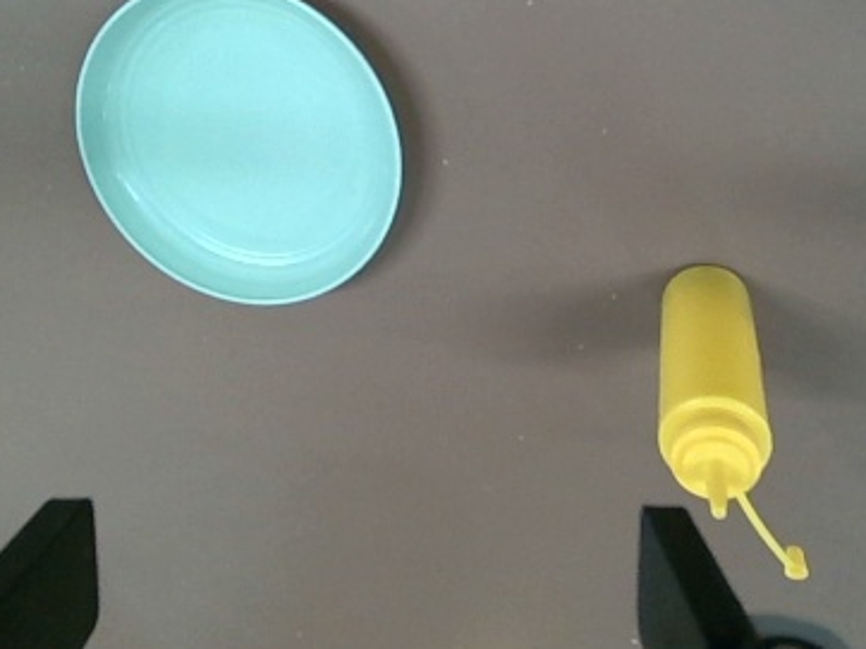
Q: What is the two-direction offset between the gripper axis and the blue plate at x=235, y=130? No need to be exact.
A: 10cm left and 5cm up
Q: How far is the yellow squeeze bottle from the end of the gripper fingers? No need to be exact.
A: About 24cm
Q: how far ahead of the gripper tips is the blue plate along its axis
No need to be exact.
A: About 39cm
